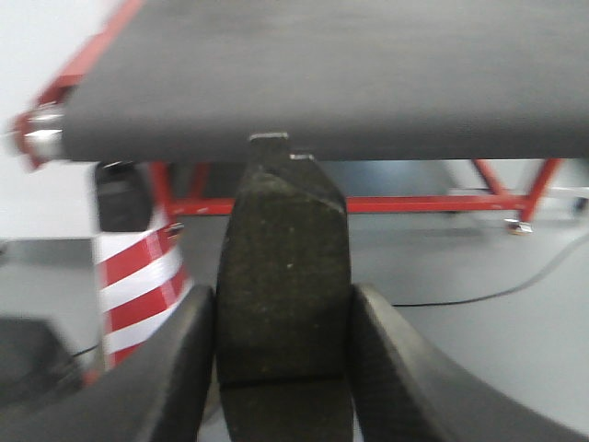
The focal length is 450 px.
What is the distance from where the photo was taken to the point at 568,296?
149.5 cm

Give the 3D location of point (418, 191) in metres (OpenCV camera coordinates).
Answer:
(0.567, -0.037, 1.900)

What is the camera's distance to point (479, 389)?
0.241 ft

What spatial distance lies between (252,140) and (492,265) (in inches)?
65.63

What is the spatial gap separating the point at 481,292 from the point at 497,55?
2.954ft

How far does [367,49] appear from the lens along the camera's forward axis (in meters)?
0.904

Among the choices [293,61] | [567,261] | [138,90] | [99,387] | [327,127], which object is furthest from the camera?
[567,261]

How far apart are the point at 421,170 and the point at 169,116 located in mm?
1507

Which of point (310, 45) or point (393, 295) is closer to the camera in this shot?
point (310, 45)

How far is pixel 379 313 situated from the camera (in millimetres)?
106

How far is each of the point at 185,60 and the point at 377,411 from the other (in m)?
0.869

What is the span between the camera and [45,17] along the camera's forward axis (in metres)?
1.109

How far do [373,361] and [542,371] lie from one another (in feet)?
4.810

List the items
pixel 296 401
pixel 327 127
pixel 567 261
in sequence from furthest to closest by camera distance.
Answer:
pixel 567 261 → pixel 327 127 → pixel 296 401

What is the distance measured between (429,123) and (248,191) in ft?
2.183

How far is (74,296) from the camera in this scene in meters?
1.479

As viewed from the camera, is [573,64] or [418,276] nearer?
[573,64]

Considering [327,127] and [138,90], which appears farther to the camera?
[138,90]

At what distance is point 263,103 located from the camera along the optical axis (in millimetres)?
745

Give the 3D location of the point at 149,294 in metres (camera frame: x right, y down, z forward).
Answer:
(-0.300, 0.210, 1.018)

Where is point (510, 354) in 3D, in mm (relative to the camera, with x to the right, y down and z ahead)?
(666, 452, 1334)

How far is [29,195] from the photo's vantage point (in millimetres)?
1434

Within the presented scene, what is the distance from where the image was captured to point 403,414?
3.00 inches
